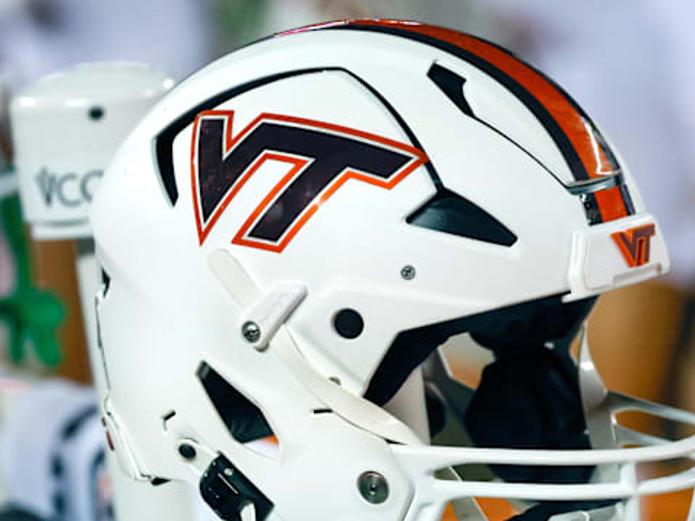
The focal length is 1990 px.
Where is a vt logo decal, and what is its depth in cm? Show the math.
Pixel: (302, 178)
Opposite edges: (192, 178), (425, 158)
Size in pixels = √((425 - 192)² + (178 - 158)²) = 234 px
Physical size ≈ 11.5 cm
Depth = focal length · physical size / size in pixels = 1990 · 11.5 / 234 = 97.8 cm
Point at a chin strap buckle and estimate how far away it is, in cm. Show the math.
Pixel: (231, 492)
Opposite edges: (205, 472), (263, 518)
Size in pixels = √((263 - 205)² + (518 - 472)²) = 74 px
Physical size ≈ 3.8 cm
Depth = focal length · physical size / size in pixels = 1990 · 3.8 / 74 = 102.2 cm
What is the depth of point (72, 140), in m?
1.172
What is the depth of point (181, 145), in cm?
102.1
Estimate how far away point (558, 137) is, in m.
0.977
